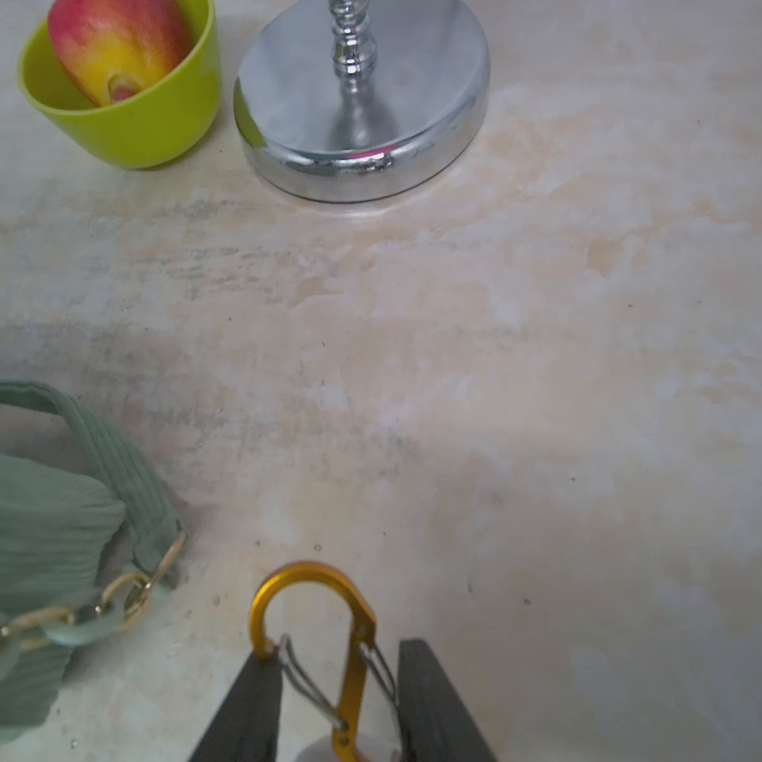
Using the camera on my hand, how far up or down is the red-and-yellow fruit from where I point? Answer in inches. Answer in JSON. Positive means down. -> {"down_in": -5.6}
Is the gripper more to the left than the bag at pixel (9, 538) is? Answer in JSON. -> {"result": false}
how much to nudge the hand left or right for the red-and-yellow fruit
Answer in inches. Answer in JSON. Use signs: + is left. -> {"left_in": 4.3}
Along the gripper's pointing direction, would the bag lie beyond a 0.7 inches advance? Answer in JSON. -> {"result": true}
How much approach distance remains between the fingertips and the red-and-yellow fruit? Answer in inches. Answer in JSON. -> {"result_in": 7.8}
